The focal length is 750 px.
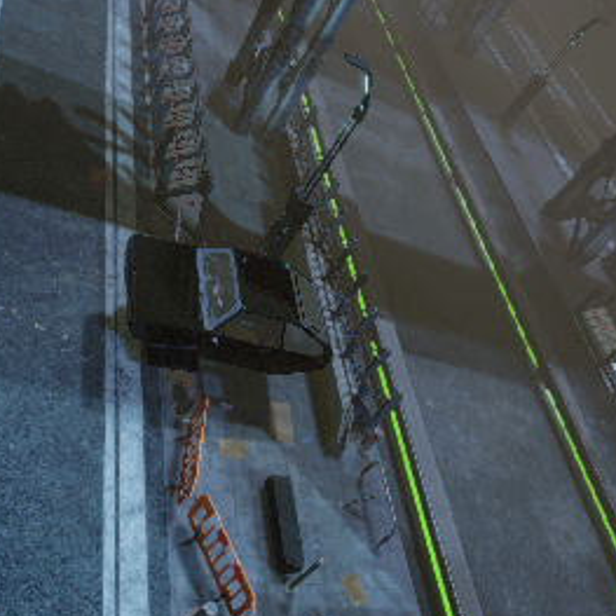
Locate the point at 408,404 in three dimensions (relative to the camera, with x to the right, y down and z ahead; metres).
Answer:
(2.50, 2.44, 18.42)

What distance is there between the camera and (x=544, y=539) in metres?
18.8

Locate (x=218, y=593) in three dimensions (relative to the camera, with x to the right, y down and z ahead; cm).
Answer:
(-145, 471, 1192)

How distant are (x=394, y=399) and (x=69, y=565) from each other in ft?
24.8

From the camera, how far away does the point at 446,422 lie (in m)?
19.9

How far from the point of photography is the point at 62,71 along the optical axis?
1969 cm

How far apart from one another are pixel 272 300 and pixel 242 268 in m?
0.86

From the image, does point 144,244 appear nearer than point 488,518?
Yes

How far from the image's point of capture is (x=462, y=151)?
106 feet

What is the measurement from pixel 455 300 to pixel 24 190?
547 inches

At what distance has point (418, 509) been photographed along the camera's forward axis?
16.9 m

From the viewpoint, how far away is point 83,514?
11.7 metres

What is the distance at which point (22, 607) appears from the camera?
10.2 metres

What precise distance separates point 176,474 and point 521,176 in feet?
77.0

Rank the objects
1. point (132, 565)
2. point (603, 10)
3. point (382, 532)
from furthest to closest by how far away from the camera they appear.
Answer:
point (603, 10)
point (382, 532)
point (132, 565)

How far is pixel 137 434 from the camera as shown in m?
13.2

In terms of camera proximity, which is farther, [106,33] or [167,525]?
[106,33]

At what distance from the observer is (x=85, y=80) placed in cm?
1996

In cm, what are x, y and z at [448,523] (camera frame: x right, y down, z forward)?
(312, 482, 1628)

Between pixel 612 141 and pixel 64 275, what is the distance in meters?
21.3

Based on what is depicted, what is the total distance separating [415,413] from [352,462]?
333 centimetres

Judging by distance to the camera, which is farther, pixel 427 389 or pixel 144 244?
pixel 427 389

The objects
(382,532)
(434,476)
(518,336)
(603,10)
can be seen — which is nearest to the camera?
(382,532)
